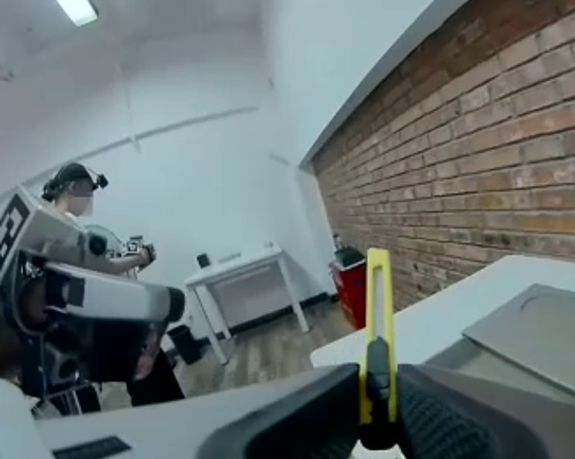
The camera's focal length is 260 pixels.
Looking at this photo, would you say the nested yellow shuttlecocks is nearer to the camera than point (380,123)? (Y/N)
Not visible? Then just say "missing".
missing
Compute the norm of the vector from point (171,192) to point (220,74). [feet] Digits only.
3.9
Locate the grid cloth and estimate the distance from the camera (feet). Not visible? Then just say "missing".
missing
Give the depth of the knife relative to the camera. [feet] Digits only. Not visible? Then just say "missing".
0.4
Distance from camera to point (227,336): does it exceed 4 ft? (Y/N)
Y
